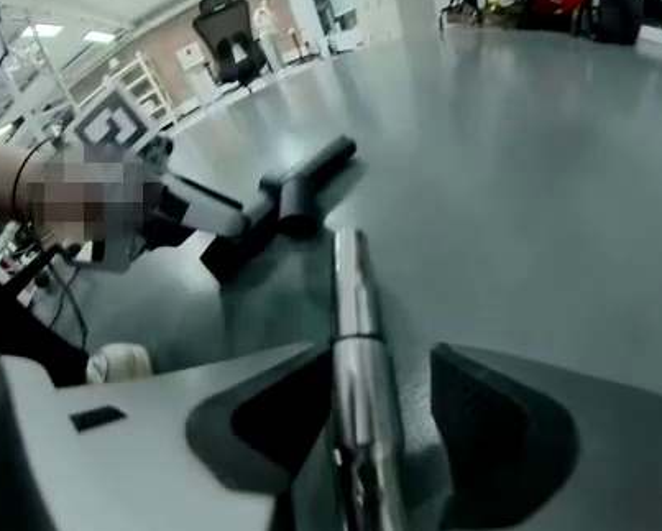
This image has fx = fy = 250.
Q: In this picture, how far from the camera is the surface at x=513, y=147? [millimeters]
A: 283 mm.
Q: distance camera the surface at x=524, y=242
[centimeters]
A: 20.4 cm.
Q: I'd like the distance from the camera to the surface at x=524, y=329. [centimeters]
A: 16.6 cm.
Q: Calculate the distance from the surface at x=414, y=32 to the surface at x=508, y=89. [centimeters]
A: 216.6 cm.
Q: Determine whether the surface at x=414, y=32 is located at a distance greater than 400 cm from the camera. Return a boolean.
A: False
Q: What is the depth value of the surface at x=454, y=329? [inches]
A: 7.7 in.
